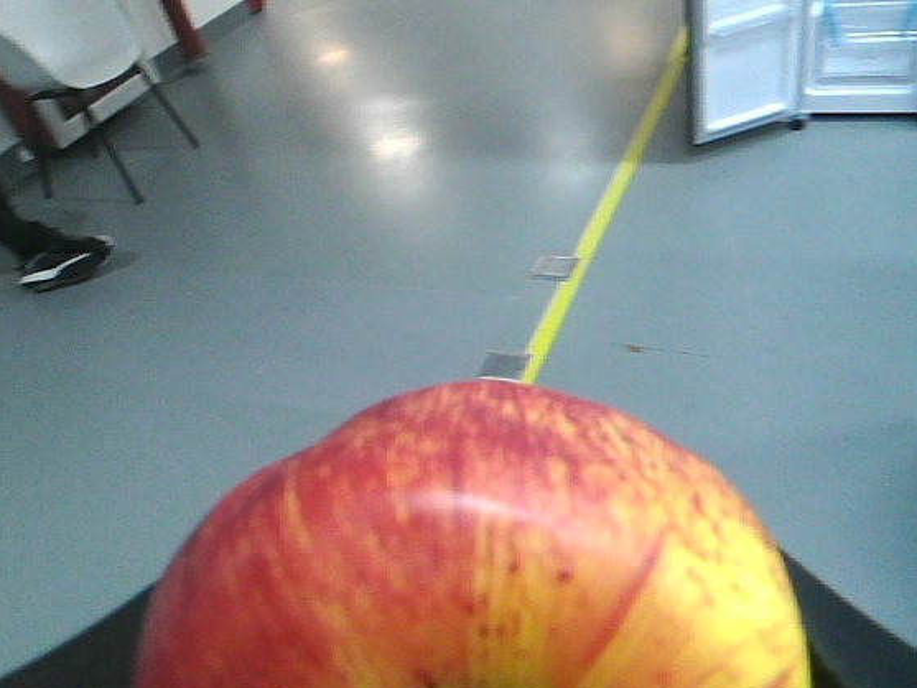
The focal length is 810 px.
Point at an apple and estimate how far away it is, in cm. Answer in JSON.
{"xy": [493, 588], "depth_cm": 7.5}
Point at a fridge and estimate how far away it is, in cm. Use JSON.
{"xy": [771, 61], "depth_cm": 255.0}
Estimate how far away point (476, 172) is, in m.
2.903
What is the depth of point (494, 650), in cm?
7.4
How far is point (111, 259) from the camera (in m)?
2.883
